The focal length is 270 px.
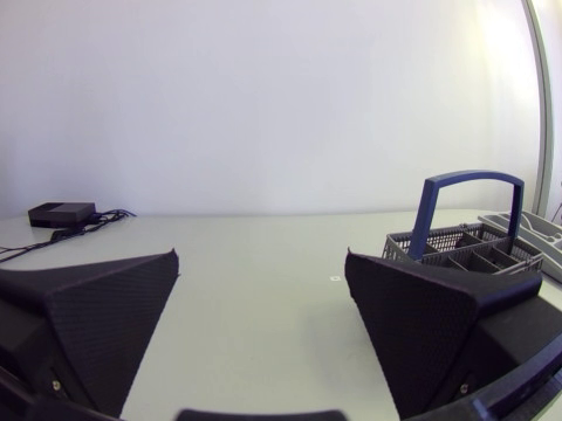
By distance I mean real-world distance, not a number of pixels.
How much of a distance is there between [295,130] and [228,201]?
0.294 meters

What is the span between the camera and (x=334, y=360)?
27.5 centimetres

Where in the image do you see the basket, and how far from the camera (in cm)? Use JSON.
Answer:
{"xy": [459, 239], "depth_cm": 36.1}

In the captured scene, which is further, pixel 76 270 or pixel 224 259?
pixel 224 259

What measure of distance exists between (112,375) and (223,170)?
752mm

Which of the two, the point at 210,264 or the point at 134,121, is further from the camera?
the point at 134,121

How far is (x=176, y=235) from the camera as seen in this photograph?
638 millimetres

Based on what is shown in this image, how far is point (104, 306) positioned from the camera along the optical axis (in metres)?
0.047

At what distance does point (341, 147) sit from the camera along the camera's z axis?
2.579 ft

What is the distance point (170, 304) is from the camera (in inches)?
14.47

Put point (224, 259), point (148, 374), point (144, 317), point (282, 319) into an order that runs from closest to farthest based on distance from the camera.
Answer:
point (144, 317)
point (148, 374)
point (282, 319)
point (224, 259)

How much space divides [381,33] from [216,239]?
811 millimetres

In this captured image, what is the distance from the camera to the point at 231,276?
0.463m

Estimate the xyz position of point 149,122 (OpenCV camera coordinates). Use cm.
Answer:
(-39.5, -26.3, 69.6)

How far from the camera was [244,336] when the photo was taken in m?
0.316

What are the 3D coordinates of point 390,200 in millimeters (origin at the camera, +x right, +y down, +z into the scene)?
(375, -29, 854)

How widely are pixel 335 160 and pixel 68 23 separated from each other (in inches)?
42.29

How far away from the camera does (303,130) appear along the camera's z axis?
758 millimetres
